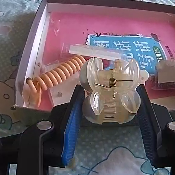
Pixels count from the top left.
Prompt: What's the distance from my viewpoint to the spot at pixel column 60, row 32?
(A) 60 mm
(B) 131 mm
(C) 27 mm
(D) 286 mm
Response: (D)

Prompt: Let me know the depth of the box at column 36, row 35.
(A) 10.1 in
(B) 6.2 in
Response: (A)

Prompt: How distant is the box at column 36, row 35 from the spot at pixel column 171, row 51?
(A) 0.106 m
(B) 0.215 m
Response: (B)

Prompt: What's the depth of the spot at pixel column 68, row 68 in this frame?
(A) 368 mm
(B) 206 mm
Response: (B)

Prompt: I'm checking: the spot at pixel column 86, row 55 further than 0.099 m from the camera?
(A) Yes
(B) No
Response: (A)

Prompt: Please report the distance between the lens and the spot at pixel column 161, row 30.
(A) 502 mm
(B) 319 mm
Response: (B)

